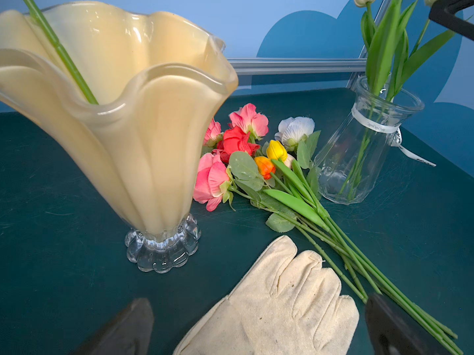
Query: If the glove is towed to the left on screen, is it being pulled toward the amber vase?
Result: Yes
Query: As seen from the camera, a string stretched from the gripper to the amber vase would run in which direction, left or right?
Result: Left
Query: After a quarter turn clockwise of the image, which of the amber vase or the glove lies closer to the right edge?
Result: The amber vase
